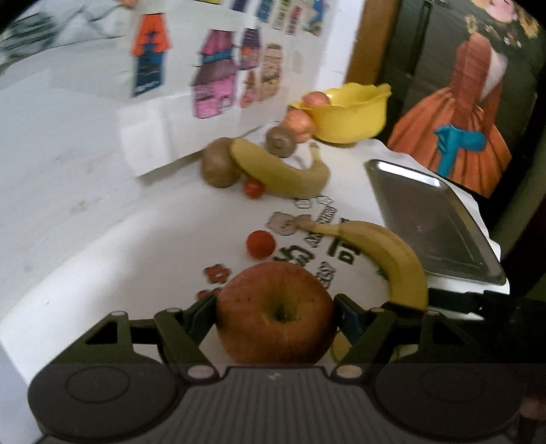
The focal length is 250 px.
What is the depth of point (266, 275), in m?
0.13
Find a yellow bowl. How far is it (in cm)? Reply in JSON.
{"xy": [355, 116], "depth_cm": 41.4}
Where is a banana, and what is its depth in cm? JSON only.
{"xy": [283, 181], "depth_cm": 28.4}
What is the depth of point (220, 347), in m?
0.16
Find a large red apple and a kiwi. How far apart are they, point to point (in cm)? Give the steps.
Large red apple: pixel (275, 310), depth ≈ 12.2 cm
Kiwi: pixel (220, 171), depth ≈ 27.8 cm
Offset across the image ≈ 12.7 cm
Depth offset = 27.8 - 12.2 = 15.6 cm
Straight-line distance = sqrt(offset across the image^2 + depth offset^2) = sqrt(12.7^2 + 15.6^2) = 20.1 cm
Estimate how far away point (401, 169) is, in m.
0.46
